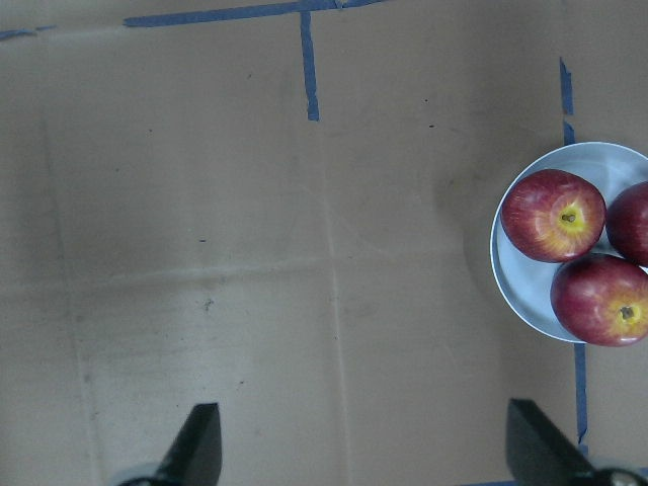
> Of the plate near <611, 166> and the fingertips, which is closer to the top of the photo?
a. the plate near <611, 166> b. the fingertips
a. the plate near <611, 166>
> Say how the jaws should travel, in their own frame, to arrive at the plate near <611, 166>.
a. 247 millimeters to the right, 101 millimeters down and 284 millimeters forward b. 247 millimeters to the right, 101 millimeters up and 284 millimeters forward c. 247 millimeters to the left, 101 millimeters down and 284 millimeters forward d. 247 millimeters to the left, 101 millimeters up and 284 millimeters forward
b. 247 millimeters to the right, 101 millimeters up and 284 millimeters forward
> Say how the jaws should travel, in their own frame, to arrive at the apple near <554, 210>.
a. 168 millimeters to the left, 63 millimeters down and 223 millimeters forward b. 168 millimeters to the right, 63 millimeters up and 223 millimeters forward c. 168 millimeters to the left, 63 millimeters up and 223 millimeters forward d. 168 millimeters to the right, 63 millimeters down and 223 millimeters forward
b. 168 millimeters to the right, 63 millimeters up and 223 millimeters forward
